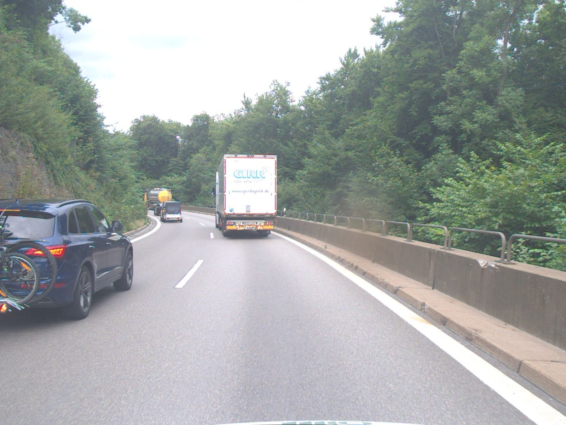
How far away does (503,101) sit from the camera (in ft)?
88.4

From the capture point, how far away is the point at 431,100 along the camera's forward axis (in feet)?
111

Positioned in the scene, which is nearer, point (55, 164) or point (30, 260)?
point (30, 260)

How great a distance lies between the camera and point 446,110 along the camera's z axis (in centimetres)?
2962

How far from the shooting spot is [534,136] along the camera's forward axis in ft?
83.6

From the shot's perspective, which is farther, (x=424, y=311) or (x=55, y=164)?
(x=55, y=164)

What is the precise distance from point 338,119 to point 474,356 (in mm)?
62952

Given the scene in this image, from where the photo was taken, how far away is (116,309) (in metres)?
8.76

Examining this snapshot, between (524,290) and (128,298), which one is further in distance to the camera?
(128,298)

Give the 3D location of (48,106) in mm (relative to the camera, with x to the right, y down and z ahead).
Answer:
(-9155, -3955, 22499)

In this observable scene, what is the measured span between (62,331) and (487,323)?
5.23 meters

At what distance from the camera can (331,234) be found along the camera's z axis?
74.3 feet

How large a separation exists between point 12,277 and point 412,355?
13.8 ft

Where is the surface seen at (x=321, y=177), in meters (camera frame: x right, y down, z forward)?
(4.14, -3.52, 60.52)

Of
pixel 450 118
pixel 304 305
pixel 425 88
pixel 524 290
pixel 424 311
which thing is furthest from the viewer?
pixel 425 88

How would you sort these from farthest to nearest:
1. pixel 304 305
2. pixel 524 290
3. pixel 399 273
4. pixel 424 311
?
pixel 399 273 > pixel 304 305 > pixel 424 311 > pixel 524 290

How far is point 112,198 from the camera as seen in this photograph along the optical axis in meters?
32.9

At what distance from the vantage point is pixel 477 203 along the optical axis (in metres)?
20.4

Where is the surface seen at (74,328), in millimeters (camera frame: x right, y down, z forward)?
(-2627, 1389, 7267)

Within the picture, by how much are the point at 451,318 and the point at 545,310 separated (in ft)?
4.44

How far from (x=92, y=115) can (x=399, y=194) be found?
657 inches

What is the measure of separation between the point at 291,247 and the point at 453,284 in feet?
42.0

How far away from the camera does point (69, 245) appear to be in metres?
7.45
